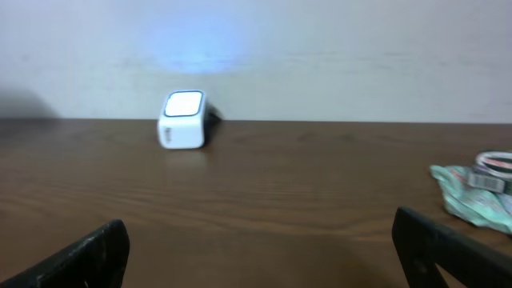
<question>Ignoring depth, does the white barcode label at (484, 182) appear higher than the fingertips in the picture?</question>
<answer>Yes.</answer>
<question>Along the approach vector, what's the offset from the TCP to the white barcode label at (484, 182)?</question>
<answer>I'd say 20.2 cm.</answer>
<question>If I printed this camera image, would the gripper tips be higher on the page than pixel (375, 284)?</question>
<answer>Yes.</answer>
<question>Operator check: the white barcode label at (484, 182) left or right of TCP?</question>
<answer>Right for the white barcode label at (484, 182).</answer>
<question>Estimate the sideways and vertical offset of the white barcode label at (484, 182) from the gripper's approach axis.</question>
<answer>Move 28.6 cm to the right and 10.7 cm down.</answer>
